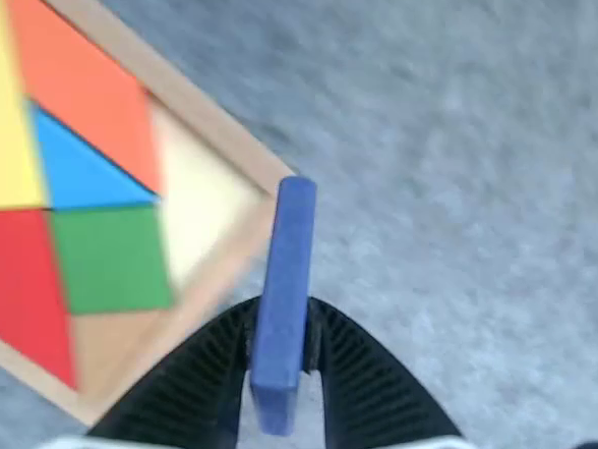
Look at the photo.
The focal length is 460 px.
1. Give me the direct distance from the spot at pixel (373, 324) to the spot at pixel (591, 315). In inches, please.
About 3.4 in
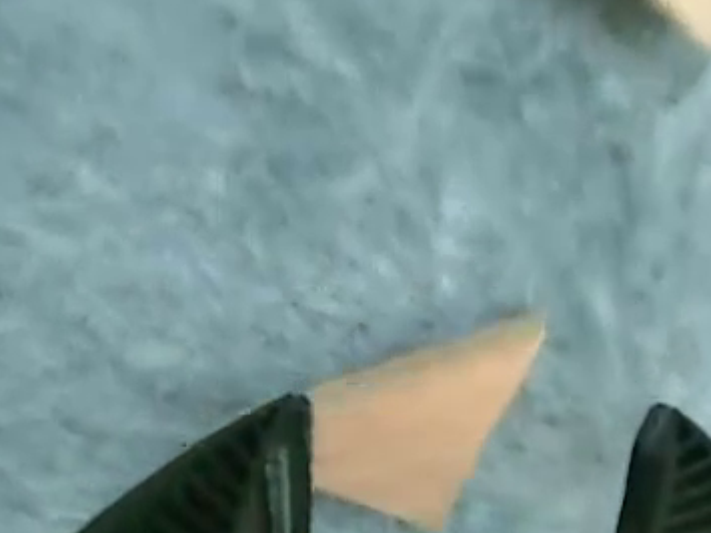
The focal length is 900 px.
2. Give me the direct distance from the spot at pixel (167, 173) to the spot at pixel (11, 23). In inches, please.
About 1.0 in
